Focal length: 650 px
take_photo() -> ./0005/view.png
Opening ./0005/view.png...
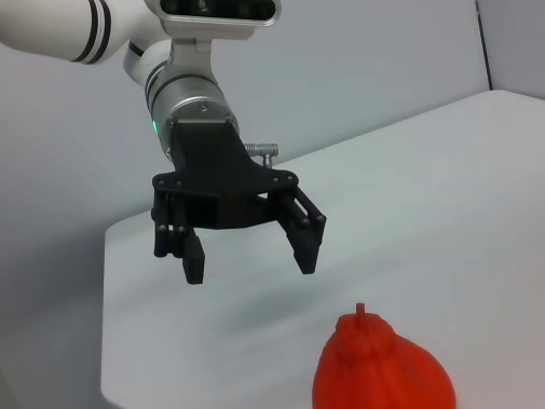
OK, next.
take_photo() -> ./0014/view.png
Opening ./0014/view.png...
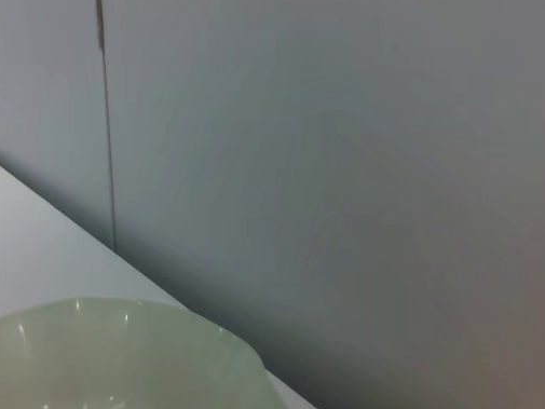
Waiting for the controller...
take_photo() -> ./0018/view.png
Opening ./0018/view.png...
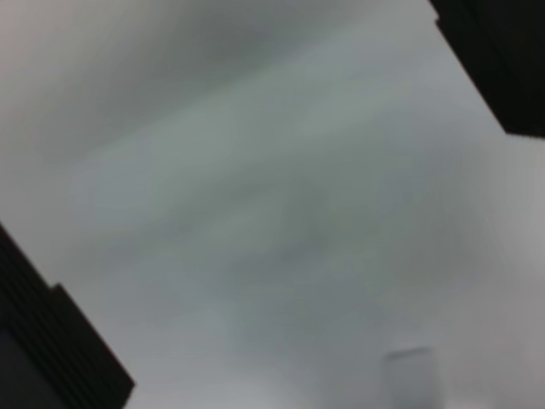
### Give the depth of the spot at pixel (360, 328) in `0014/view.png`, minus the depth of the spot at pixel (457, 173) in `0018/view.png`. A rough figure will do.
23 cm

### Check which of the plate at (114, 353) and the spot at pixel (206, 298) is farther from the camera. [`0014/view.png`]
the spot at pixel (206, 298)

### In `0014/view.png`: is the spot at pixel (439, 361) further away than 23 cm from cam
yes

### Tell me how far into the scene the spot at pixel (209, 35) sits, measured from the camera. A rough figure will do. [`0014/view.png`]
around 41 cm

